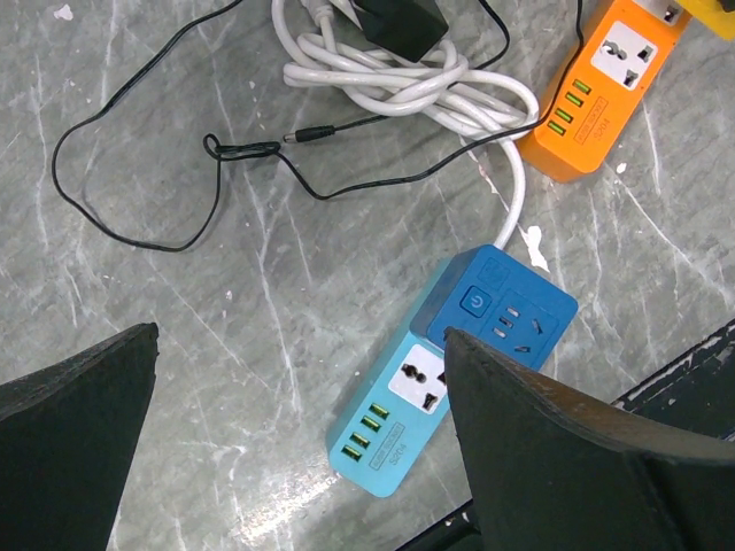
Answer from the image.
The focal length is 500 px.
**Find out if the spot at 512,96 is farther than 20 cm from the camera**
Yep.

